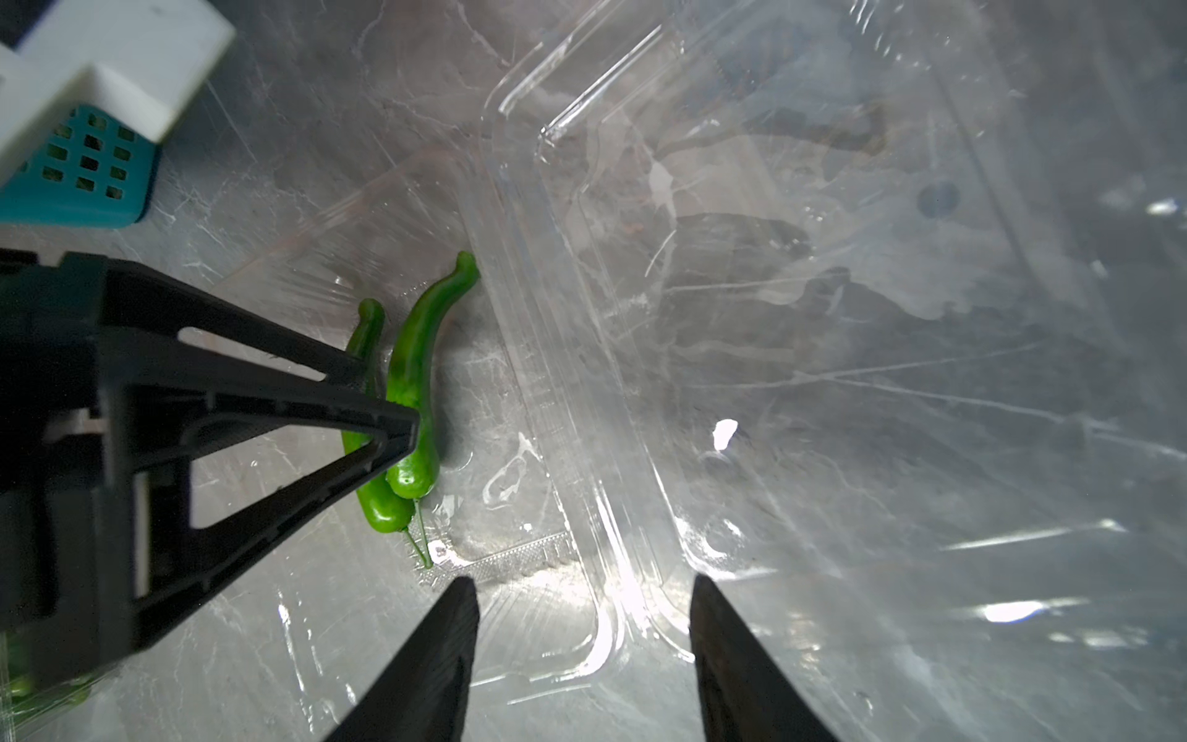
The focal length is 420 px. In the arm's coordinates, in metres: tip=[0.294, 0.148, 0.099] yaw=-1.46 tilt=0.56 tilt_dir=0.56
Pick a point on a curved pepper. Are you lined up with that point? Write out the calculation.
Curved pepper: at (414, 472)
Spot straight below the gripper: (637, 495)
Gap right in the image ~ -0.096 m
Gap up in the image ~ 0.009 m
Image right, in the arm's axes = (cos(yaw), sin(yaw)) = (cos(-1.46), sin(-1.46)) = (0.111, -0.994)
Image up, in the arm's axes = (-sin(yaw), cos(yaw)) = (0.994, 0.111)
Move = gap right * image right + gap up * image up = -0.096 * (0.111, -0.994) + 0.009 * (0.994, 0.111) = (-0.002, 0.096) m
New position = tip + move = (0.294, 0.148) + (-0.002, 0.096) = (0.292, 0.244) m
Length of the move = sqrt((-0.002)**2 + 0.096**2) = 0.096 m
Lined up (within 0.02 m)? 0.096 >= 0.02, so no
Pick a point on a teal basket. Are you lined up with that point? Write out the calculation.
Teal basket: at (88, 174)
Spot straight below the gripper: (637, 495)
Gap right in the image ~ -0.293 m
Gap up in the image ~ 0.150 m
Image right, in the arm's axes = (cos(yaw), sin(yaw)) = (cos(-1.46), sin(-1.46)) = (0.111, -0.994)
Image up, in the arm's axes = (-sin(yaw), cos(yaw)) = (0.994, 0.111)
Move = gap right * image right + gap up * image up = -0.293 * (0.111, -0.994) + 0.150 * (0.994, 0.111) = (0.117, 0.308) m
New position = tip + move = (0.294, 0.148) + (0.117, 0.308) = (0.411, 0.456) m
Length of the move = sqrt(0.117**2 + 0.308**2) = 0.329 m
Lined up (within 0.02 m)? 0.329 >= 0.02, so no
